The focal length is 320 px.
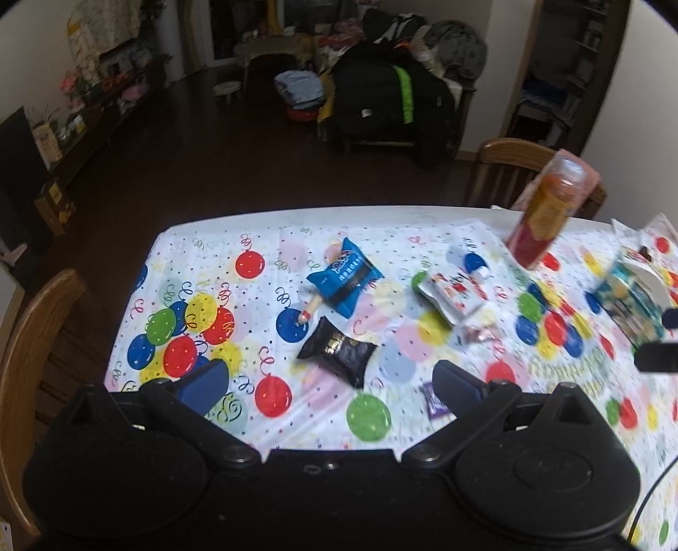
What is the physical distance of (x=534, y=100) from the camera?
2347 mm

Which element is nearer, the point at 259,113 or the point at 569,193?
the point at 569,193

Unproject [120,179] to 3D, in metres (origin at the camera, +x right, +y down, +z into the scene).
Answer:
(-1.516, -0.775, 1.778)

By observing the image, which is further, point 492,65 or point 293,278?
point 492,65

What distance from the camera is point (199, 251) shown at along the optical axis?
431 mm

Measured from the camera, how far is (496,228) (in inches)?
19.03

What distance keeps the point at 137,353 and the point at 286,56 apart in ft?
10.719

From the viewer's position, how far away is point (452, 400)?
112mm

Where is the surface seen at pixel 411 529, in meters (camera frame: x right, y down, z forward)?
(0.013, 0.041, 0.041)

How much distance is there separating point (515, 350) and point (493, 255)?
160 millimetres

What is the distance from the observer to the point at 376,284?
1.333ft

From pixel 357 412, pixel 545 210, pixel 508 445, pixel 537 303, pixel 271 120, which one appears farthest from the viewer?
pixel 271 120

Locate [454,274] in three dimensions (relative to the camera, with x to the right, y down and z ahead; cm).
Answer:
(15.6, -1.7, 38.6)

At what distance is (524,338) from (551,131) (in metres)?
3.199

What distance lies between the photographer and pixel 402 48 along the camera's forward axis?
1471 millimetres

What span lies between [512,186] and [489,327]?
0.633 m

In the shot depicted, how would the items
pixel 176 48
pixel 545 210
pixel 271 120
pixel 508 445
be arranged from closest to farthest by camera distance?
pixel 508 445
pixel 545 210
pixel 271 120
pixel 176 48

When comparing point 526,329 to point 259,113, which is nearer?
point 526,329

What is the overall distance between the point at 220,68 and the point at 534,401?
15.661ft

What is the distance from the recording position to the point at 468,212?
1.658ft

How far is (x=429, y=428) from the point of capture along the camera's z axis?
11.78 inches

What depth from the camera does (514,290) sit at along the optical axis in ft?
1.337

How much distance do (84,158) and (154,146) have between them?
62.8 centimetres
